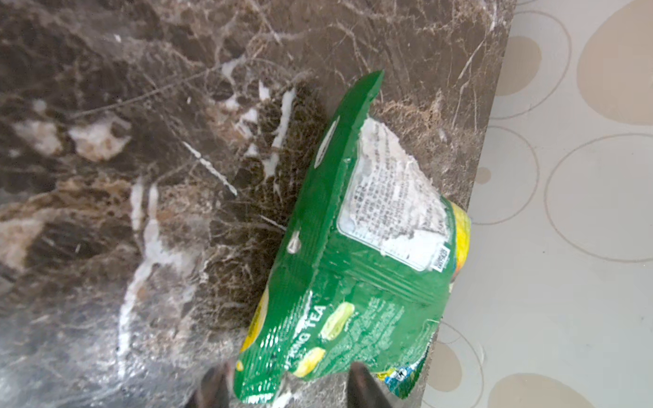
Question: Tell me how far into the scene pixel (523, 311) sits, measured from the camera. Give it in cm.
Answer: 35.6cm

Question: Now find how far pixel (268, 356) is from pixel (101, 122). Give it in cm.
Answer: 9.8cm

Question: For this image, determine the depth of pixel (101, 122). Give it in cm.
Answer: 8.9cm

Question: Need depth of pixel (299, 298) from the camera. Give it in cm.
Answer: 11.9cm

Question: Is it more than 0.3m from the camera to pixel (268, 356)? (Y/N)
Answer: N

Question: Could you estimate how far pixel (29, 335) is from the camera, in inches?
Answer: 3.4in

